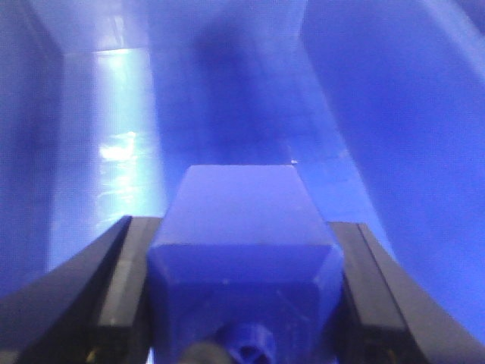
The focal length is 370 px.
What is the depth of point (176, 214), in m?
0.089
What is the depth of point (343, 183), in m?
0.363
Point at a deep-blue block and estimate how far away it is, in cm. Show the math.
Pixel: (245, 255)
Edge pixels: (148, 264), (342, 264)
Size in pixels = 342 - 148 = 194 px
Actual size ~ 4.0 cm
Depth = focal length * actual size / size in pixels = 370 * 4.0 / 194 = 7.6 cm
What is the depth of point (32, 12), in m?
0.383
